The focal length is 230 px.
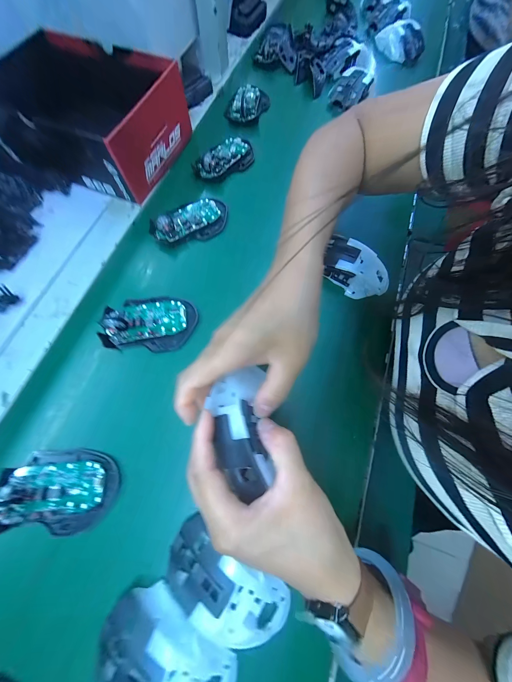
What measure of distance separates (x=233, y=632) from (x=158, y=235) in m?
0.433

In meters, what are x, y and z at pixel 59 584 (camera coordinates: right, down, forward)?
(-0.192, 0.238, 0.222)

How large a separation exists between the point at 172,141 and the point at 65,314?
1.063 ft

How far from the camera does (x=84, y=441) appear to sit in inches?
9.88

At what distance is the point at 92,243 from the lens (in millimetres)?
336

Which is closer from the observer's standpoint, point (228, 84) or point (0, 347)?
point (0, 347)

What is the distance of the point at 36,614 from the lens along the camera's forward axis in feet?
0.696

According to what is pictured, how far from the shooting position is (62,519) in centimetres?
22.5

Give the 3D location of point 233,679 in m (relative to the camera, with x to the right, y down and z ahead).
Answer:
(-0.019, 0.281, 0.189)

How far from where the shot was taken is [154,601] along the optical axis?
7.95 inches

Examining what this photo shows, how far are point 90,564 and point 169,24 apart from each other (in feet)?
2.687

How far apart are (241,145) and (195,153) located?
0.383 ft

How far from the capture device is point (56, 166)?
1.145 ft

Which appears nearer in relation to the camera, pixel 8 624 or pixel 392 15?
pixel 8 624

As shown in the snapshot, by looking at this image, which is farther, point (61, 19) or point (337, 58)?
point (337, 58)

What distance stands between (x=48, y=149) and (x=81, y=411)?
37.4 cm

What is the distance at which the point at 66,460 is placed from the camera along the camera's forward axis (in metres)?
0.242

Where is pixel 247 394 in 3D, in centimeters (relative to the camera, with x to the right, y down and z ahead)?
(-0.6, 4.2, 18.1)

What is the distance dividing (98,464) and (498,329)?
0.370 metres

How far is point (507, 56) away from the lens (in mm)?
151

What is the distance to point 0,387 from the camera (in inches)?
10.56

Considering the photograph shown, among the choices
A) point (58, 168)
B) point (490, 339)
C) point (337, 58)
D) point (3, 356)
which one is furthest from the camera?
point (337, 58)

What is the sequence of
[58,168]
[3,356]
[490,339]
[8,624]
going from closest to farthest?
1. [490,339]
2. [8,624]
3. [3,356]
4. [58,168]
